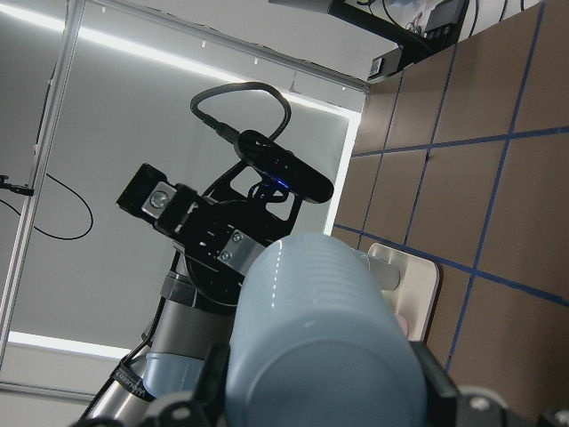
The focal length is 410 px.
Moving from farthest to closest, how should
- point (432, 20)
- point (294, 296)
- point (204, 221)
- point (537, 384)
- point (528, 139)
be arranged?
point (432, 20) → point (528, 139) → point (537, 384) → point (204, 221) → point (294, 296)

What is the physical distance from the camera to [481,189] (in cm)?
74.5

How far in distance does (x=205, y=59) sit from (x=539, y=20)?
108.6cm

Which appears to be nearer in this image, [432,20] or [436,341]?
[436,341]

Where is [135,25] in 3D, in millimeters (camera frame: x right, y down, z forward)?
(-488, -609, 1336)

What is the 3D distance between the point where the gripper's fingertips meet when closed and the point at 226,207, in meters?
0.150

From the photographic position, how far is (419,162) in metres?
0.971

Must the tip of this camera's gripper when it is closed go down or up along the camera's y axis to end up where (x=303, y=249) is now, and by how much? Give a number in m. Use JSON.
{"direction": "up", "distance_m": 0.044}

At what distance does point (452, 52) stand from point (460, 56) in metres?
0.039

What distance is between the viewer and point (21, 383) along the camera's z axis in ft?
4.056

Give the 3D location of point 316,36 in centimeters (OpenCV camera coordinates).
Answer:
(12.6, -73.3, 170.8)

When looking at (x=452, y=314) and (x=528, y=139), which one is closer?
(x=528, y=139)

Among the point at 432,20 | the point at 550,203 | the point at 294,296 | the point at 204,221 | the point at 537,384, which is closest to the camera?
the point at 294,296

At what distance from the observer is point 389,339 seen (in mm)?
112

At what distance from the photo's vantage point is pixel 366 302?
12.2 cm

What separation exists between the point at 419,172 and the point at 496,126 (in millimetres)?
234

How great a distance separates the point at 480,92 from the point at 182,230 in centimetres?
74.1

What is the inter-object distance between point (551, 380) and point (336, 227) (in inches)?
34.64

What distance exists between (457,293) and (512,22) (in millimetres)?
514

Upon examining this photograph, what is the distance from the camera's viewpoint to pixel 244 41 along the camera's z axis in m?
1.309

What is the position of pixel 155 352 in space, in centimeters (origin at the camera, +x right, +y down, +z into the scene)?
(-12.8, 13.6, 40.5)

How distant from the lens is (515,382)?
585 millimetres

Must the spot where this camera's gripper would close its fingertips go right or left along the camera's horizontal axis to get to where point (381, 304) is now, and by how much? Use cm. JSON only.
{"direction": "right", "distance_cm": 1.8}

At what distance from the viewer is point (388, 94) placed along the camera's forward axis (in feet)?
4.020

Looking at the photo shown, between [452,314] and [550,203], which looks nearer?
[550,203]

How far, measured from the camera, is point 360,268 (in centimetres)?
15.4

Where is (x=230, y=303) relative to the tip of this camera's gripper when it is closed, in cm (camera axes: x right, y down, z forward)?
(-5.4, 1.1, 15.6)
